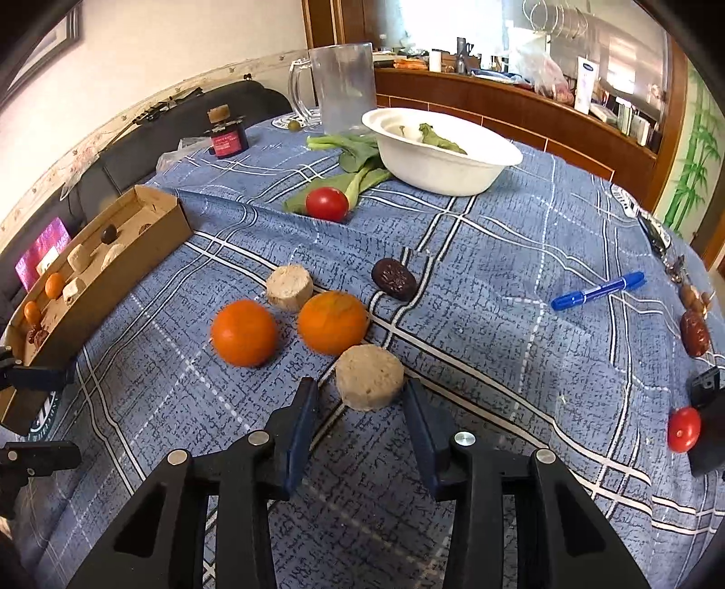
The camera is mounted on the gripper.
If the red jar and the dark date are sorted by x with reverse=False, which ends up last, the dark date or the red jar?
the dark date
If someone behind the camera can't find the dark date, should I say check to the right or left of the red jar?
right
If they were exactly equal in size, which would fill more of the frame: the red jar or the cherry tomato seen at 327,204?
the cherry tomato
